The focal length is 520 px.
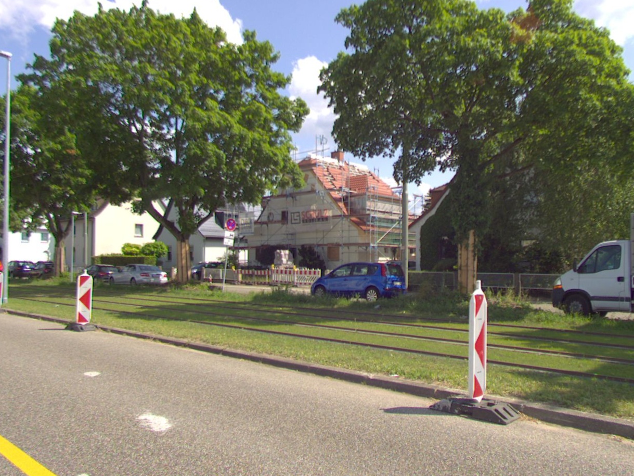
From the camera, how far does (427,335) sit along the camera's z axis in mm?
10718

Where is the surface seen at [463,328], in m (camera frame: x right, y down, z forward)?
(3.41, 2.05, 11.84)

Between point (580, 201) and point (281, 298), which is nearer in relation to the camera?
point (281, 298)

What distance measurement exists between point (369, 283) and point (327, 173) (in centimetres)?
2426

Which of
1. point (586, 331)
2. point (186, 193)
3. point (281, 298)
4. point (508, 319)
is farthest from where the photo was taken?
point (186, 193)

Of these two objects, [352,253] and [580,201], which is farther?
[352,253]

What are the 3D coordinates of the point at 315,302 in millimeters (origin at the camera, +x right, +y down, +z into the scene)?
(-48, 2205, 18376)

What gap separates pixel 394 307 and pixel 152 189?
15.2 m

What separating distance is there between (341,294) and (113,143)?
47.6ft

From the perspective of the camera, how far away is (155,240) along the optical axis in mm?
56924

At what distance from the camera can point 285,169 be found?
88.7 feet

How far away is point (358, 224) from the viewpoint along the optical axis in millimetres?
37558

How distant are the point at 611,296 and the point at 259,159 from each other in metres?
17.4

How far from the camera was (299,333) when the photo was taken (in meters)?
11.1

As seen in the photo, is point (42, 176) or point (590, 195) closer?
point (590, 195)

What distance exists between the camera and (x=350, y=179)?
4261 cm

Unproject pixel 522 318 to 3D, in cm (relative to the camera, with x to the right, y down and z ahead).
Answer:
(530, 201, 1308)

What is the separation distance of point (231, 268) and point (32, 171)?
15645mm

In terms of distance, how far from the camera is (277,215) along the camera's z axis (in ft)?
142

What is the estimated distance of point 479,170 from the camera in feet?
54.1

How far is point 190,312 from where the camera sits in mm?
16027

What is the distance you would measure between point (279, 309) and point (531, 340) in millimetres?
9201

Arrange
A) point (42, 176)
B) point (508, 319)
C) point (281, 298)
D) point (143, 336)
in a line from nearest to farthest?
1. point (143, 336)
2. point (508, 319)
3. point (281, 298)
4. point (42, 176)
